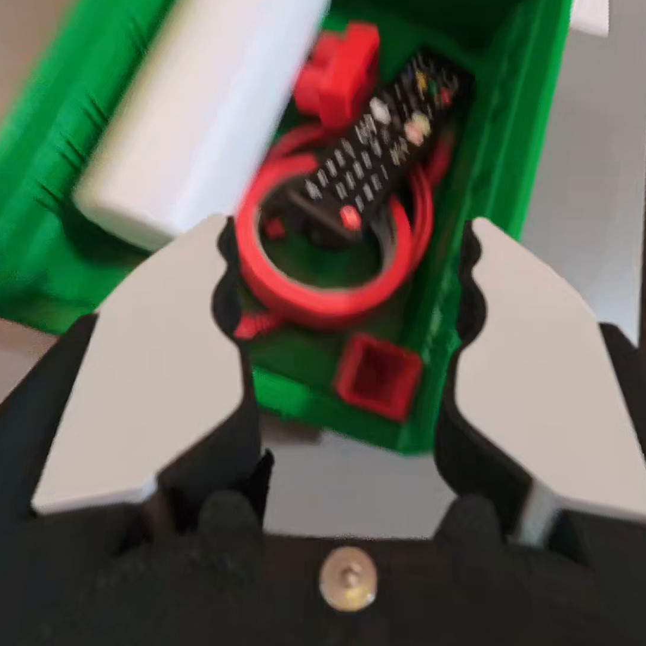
the surface at <296, 23> depth value ... 24.4 cm.
line length the surface at <531, 435> to the surface at <296, 23> ... 25.4 cm.
the surface at <412, 426>/the surface at <495, 341> farther from lens ... The surface at <412, 426>.
the surface at <534, 433> depth from viewpoint ... 7.2 cm.
the surface at <192, 291> range from camera ... 9.9 cm.
depth of the surface at <177, 362> ... 8.4 cm.
distance from camera to the surface at <531, 435> ... 7.2 cm.
3D dist the surface at <534, 433> to the surface at <192, 291> ... 6.7 cm.
